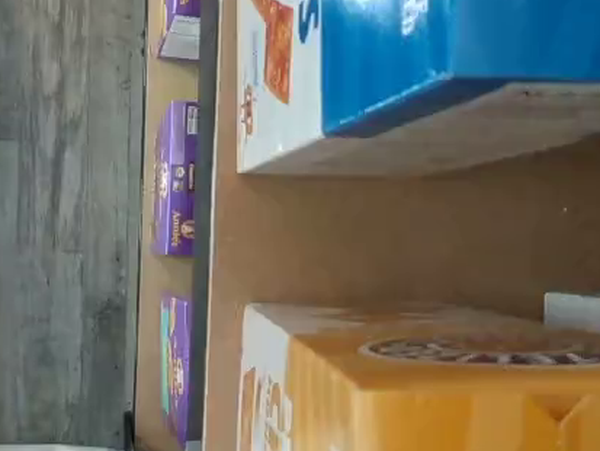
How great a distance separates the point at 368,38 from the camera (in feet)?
0.559

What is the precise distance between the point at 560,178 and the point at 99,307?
2.479 feet

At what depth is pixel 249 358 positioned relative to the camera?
0.303 meters

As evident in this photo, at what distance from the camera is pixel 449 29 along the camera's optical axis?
130mm

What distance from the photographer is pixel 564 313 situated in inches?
13.51

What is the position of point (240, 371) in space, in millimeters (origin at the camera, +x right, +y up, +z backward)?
(-22, -54, -326)

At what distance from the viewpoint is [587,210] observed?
366 millimetres

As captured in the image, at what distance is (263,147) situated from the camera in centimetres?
28.0

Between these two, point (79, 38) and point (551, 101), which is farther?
point (79, 38)

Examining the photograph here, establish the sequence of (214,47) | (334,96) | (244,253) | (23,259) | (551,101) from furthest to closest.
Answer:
(23,259) → (214,47) → (244,253) → (334,96) → (551,101)

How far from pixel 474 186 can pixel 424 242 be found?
3.1 centimetres

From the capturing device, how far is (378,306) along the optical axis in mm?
327

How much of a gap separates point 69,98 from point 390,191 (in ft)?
2.483

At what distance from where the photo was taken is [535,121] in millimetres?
177

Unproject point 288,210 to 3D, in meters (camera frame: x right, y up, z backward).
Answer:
(-0.005, 0.006, -0.338)

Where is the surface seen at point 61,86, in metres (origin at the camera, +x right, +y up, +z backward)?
(-0.277, 0.161, -1.024)

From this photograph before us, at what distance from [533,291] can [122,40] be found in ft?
2.581

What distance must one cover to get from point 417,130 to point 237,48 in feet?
0.513

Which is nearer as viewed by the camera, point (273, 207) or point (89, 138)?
point (273, 207)

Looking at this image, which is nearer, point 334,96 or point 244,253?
point 334,96

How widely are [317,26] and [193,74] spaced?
795 millimetres

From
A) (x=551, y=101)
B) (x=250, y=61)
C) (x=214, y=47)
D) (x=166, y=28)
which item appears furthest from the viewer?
(x=166, y=28)

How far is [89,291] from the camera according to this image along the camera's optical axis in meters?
1.025
